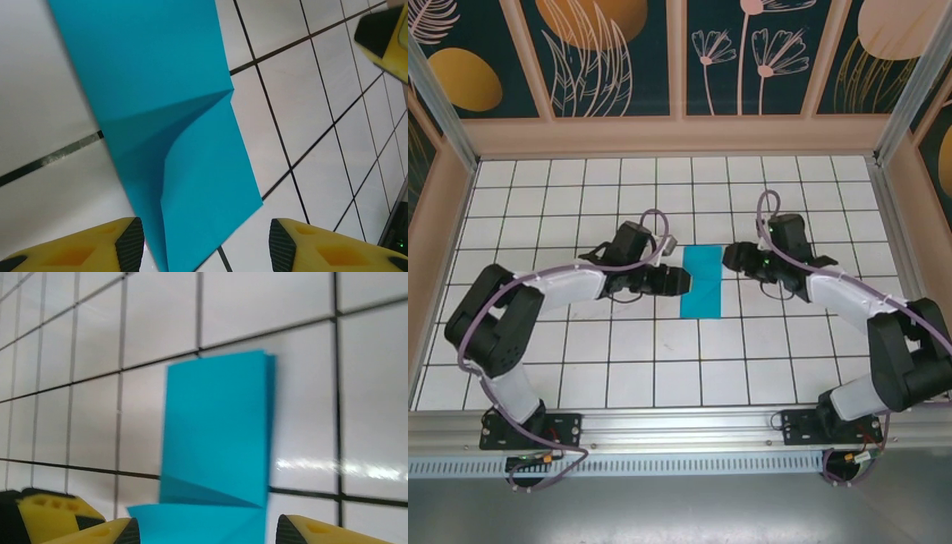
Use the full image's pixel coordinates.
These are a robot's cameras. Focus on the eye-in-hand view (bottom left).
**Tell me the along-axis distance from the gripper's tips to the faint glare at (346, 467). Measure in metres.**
0.057 metres

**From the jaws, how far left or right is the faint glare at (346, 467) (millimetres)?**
74 millimetres to the right

